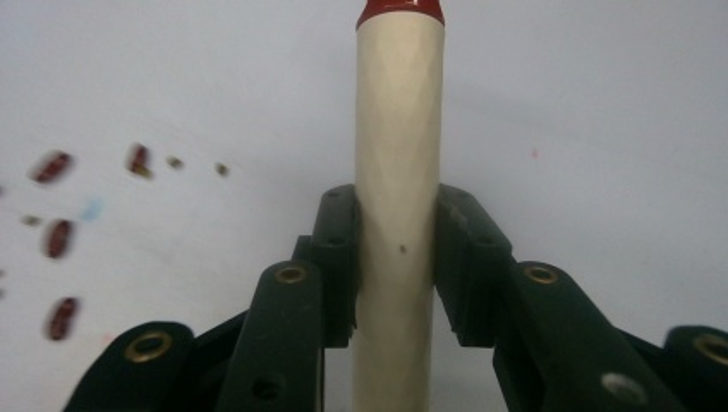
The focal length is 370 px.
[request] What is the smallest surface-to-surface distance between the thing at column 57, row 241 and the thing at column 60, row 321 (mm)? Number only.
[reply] 19
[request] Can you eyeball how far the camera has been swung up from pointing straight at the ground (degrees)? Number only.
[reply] 24
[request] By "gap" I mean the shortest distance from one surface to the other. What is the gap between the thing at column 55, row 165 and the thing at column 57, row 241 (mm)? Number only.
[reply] 24
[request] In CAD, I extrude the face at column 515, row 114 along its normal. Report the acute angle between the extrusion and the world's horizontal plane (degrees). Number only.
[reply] 90
